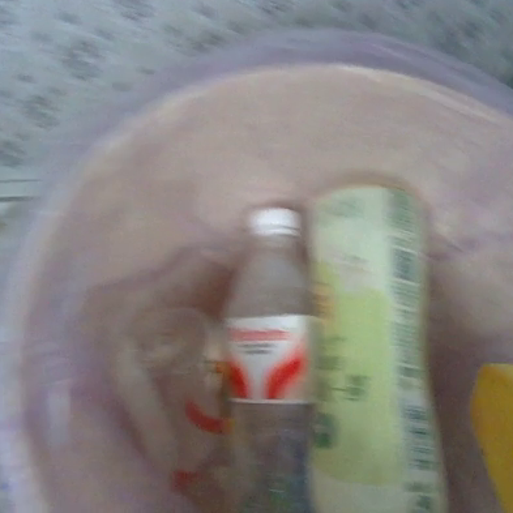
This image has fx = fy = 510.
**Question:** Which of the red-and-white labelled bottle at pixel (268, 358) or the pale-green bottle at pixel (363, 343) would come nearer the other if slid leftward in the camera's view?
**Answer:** the pale-green bottle

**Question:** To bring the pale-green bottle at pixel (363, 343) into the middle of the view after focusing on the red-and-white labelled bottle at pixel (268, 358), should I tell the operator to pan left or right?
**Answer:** right

